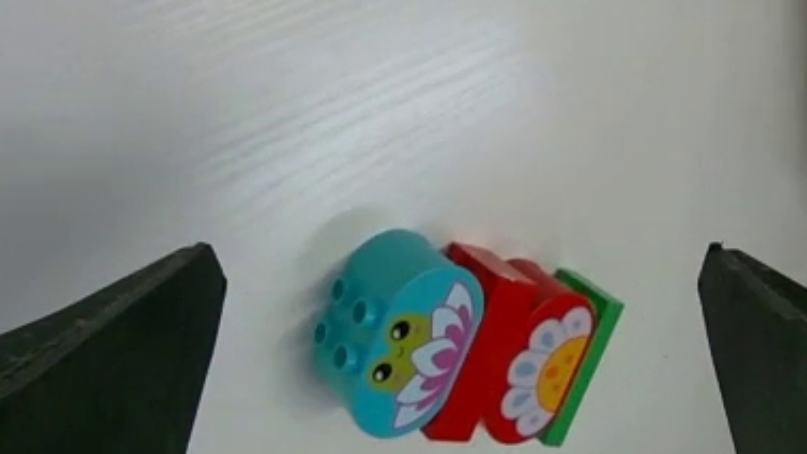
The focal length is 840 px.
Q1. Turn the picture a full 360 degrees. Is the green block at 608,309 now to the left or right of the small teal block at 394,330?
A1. Right

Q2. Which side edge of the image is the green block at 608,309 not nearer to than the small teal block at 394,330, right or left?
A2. Left

